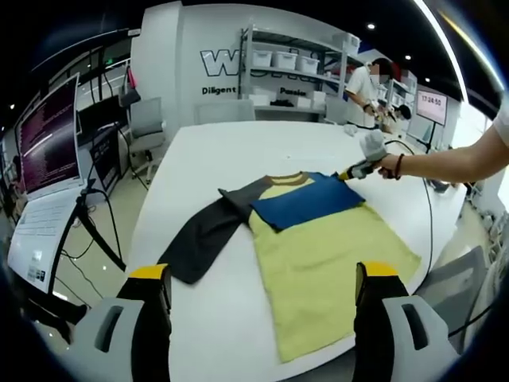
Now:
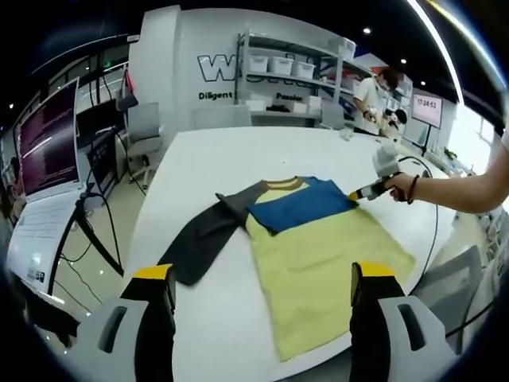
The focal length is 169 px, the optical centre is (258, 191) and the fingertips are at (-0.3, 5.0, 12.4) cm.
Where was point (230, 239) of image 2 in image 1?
[233, 235]
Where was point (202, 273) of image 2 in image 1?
[204, 271]
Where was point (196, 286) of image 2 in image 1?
[196, 284]
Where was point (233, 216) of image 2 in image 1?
[236, 212]
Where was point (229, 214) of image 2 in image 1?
[232, 210]
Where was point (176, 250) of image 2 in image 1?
[177, 247]
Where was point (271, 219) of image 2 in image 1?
[275, 215]
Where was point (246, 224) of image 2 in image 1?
[249, 220]
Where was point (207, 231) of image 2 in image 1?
[209, 228]
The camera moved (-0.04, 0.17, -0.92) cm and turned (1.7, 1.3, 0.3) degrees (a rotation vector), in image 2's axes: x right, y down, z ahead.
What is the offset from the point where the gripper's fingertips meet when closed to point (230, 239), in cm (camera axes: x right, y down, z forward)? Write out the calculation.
Match in image 1: (233, 235)
Lens distortion: small
With the camera's turn undone = (233, 235) rotated by (-1.7, -1.3, -0.3) degrees = (229, 241)
Disparity in y = 241 - 239 = 2 px, too small to triangulate
Depth ≈ 32.8 cm
Right of the camera ≈ -5.5 cm
Down from the camera ≈ 9.6 cm
From the fingertips = (right, down, depth) - fingertips = (-5.5, 9.6, 32.8) - (-0.3, 5.0, 12.4) = (-5.2, 4.6, 20.4) cm
Would closing now pinch that exact spot? no
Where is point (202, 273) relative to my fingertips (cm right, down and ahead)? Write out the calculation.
Match in image 1: (204, 271)
Lens distortion: too large to triangulate
Depth ≈ 25.5 cm
Right of the camera ≈ -9.6 cm
Down from the camera ≈ 14.1 cm
From the fingertips = (right, down, depth) - fingertips = (-9.6, 14.1, 25.5) - (-0.3, 5.0, 12.4) = (-9.3, 9.1, 13.1) cm
Would closing now pinch that exact spot? no
